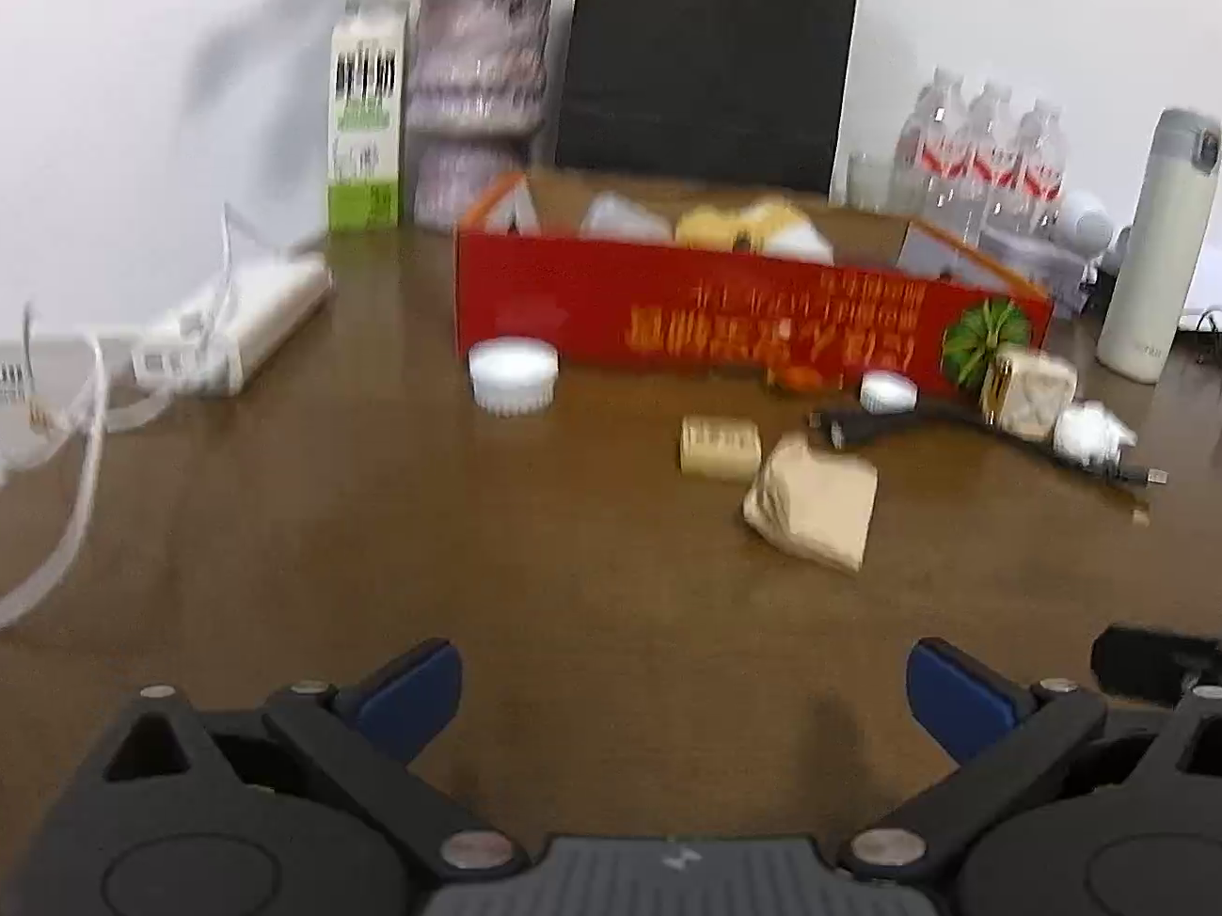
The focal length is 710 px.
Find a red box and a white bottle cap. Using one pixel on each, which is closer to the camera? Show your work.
Red box: at (605, 302), depth ~ 33.7 cm
White bottle cap: at (515, 374), depth ~ 30.4 cm
Comparison: 30.4 < 33.7
Closer to the camera: white bottle cap
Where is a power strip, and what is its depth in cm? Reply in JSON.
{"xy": [276, 293], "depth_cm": 34.1}
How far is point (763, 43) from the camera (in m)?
0.542
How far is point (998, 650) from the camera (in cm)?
20.9
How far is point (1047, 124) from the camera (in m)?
0.660
